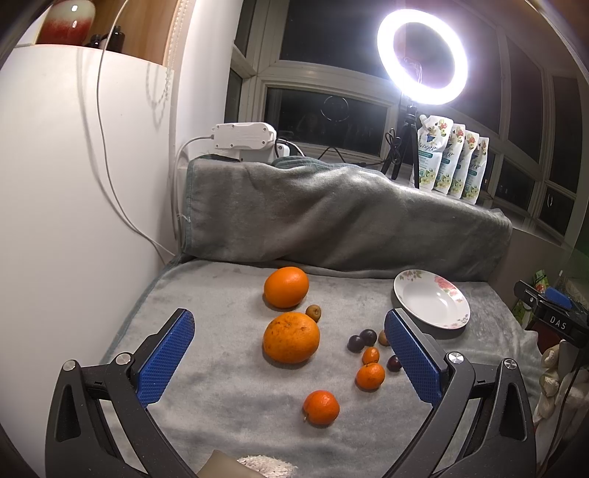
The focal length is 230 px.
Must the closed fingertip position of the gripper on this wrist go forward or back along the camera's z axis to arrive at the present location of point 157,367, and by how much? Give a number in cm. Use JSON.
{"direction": "back", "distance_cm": 6.4}

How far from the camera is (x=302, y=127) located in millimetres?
1068

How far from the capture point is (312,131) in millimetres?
1076

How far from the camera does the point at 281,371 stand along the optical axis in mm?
254

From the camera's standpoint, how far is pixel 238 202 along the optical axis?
0.401 metres

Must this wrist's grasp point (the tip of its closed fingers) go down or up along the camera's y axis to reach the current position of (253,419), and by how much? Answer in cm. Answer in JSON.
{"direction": "down", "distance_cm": 15.5}

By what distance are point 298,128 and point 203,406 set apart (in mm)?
1190

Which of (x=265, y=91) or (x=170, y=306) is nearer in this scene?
(x=170, y=306)

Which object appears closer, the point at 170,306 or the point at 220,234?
the point at 170,306

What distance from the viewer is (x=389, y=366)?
26.1 cm

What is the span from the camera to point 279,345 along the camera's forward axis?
0.826 feet

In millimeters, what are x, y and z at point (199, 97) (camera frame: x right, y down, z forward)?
(-207, -337, 406)

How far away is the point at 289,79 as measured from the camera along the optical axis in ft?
2.888

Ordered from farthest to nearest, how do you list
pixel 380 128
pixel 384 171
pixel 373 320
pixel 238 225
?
pixel 380 128 → pixel 384 171 → pixel 238 225 → pixel 373 320

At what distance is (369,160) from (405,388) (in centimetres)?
110.6

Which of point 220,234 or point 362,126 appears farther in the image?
point 362,126

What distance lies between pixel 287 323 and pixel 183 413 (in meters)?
0.172

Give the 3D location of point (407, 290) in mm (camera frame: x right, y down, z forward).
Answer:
(236, 93, 408)

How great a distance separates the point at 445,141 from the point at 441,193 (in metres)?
0.154

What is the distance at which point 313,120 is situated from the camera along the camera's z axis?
1043mm

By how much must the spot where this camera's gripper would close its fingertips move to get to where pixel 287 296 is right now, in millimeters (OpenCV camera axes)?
(-4, 44, 211)

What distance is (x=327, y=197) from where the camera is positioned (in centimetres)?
38.9

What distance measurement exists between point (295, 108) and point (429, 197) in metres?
0.896

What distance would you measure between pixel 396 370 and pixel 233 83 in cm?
109.4

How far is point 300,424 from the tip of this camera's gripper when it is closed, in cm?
17.3

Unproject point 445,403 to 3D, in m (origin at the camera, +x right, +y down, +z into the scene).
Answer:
(0.046, 0.047, 0.042)

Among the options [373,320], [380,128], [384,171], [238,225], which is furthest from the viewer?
[380,128]
